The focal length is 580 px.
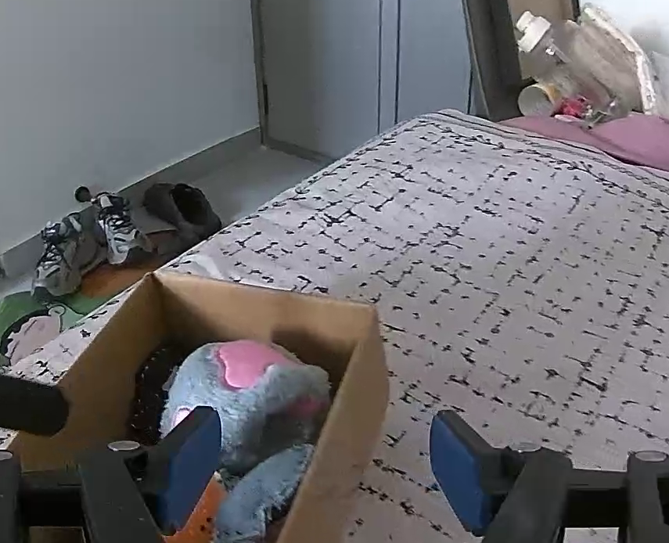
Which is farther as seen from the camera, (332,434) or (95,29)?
(95,29)

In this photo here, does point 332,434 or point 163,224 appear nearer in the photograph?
point 332,434

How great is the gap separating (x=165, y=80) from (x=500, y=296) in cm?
131.4

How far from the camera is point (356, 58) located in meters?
1.516

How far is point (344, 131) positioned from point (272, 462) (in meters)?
1.486

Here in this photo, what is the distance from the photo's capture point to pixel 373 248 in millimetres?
549

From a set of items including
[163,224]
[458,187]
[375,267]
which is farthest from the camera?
[163,224]

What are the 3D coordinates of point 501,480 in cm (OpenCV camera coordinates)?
(2.8, 3.5, 9.2)

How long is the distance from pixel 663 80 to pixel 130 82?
4.099 feet

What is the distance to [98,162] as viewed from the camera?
143.9cm

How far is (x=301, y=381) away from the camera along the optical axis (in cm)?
31.1

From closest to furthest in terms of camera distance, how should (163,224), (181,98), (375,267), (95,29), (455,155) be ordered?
(375,267) < (455,155) < (95,29) < (163,224) < (181,98)

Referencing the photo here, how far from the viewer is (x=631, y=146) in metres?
0.727

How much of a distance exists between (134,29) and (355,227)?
111.7cm

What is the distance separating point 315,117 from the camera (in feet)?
5.617

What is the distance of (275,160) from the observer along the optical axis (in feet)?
5.879

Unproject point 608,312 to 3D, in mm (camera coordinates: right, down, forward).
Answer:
(234, 35, 460)

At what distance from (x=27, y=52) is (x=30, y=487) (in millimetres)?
1373

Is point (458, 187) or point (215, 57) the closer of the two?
point (458, 187)

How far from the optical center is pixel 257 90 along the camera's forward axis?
179.2 centimetres

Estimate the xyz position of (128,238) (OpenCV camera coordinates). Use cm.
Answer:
(-48.1, -7.9, 130.7)

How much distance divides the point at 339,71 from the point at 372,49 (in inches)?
5.40

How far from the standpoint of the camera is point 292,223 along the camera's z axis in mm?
578
